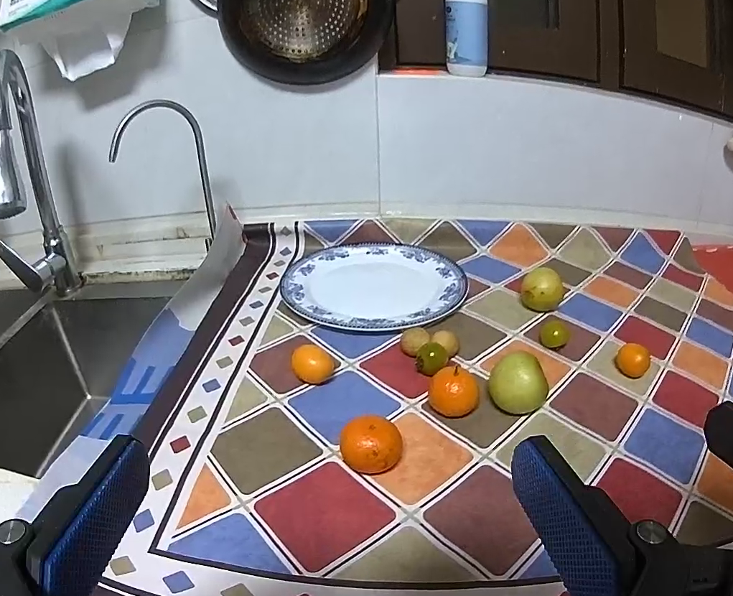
proximity winner the point at [266, 243] vs the point at [590, 577] - the point at [590, 577]
the empty blue-rimmed plate at [307, 305] depth value - 19 inches
the point at [92, 26] range from camera - 17 inches
